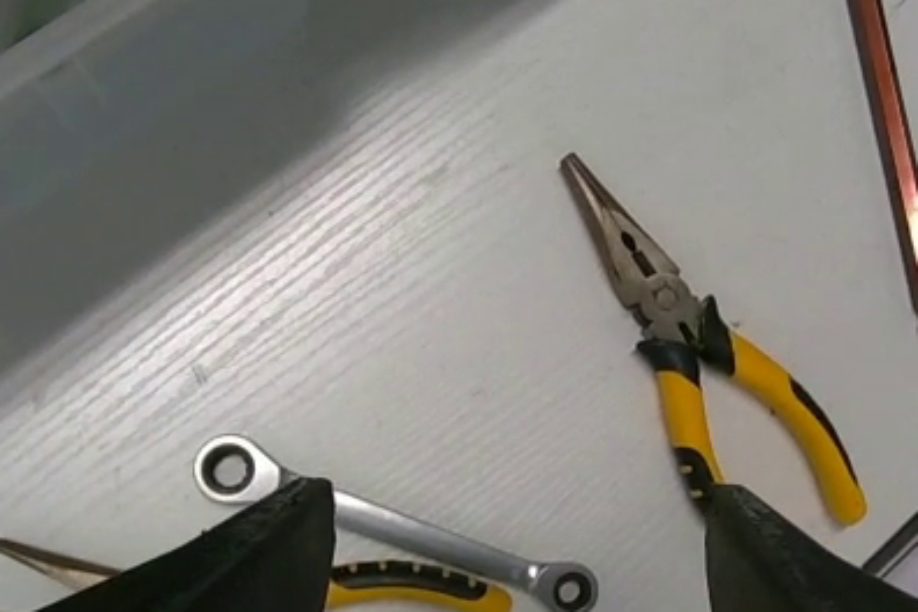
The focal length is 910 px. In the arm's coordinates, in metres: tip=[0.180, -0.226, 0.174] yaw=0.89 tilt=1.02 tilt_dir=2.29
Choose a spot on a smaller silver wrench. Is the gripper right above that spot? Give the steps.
Smaller silver wrench: pixel (237, 471)
Where the gripper would land: (411, 502)
Error right in the picture ≈ -0.056 m
Error up in the picture ≈ 0.010 m
Picture right, in the arm's axes = (cos(yaw), sin(yaw)) = (cos(0.89), sin(0.89)) = (0.629, 0.777)
Picture up, in the arm's axes = (-sin(yaw), cos(yaw)) = (-0.777, 0.629)
Move = error right * picture right + error up * picture up = -0.056 * (0.629, 0.777) + 0.010 * (-0.777, 0.629) = (-0.043, -0.037) m
New position = tip + move = (0.180, -0.226) + (-0.043, -0.037) = (0.137, -0.263) m
Length of the move = sqrt((-0.043)^2 + (-0.037)^2) = 0.057 m
Lined up (within 0.02 m)? 0.057 >= 0.02, so no
